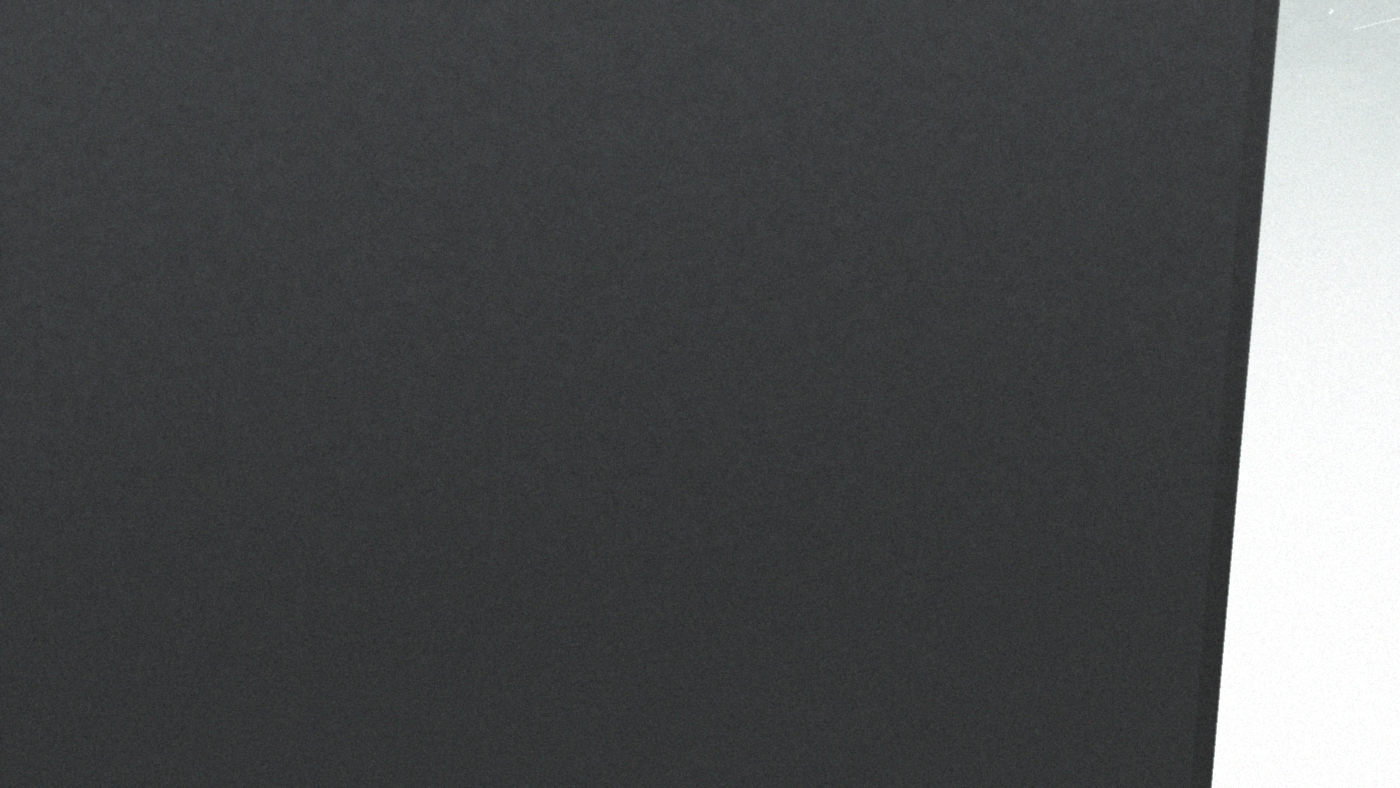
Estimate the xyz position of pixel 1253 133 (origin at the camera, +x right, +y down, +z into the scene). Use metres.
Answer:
(0.055, -0.026, 0.350)

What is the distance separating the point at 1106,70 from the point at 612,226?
0.051 meters

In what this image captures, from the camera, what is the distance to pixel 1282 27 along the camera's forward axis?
49.09 inches

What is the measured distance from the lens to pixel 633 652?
0.380 metres

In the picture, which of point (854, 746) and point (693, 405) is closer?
point (693, 405)

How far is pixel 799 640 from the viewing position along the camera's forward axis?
0.378 m

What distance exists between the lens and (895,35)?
0.336 meters

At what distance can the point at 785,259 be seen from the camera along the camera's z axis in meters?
0.351

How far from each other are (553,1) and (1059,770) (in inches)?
4.28

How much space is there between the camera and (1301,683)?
0.941 metres

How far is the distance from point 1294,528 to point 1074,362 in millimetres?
657

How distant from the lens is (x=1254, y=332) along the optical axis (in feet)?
3.554

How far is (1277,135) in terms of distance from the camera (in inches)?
46.59

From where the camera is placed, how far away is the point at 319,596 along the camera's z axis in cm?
37.7

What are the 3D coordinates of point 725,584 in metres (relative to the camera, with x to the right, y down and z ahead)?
(0.003, 0.020, 0.374)

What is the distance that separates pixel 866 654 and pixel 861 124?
0.216 feet

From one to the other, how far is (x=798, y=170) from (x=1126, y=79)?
3.3cm

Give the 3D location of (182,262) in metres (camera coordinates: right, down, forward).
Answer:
(-0.052, -0.013, 0.354)

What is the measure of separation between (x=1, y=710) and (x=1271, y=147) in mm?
842
